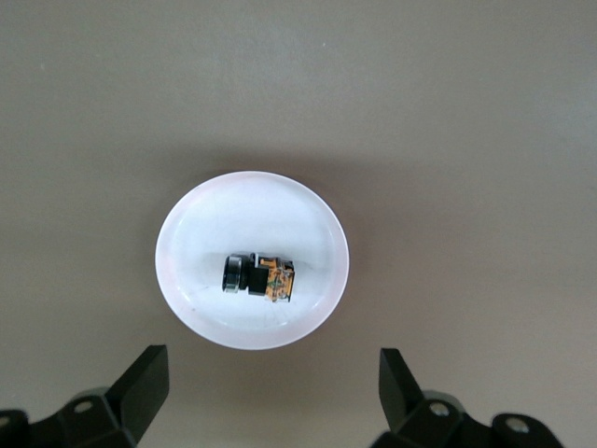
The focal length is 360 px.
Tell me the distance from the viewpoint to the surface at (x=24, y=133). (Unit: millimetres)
320mm.
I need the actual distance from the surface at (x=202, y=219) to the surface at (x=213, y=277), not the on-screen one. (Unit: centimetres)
6.2cm.
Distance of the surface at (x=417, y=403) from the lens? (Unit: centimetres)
11.3cm.
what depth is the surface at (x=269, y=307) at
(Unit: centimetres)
37.9cm.
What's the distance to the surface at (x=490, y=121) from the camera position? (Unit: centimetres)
34.2cm.
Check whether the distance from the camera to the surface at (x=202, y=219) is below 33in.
Yes.
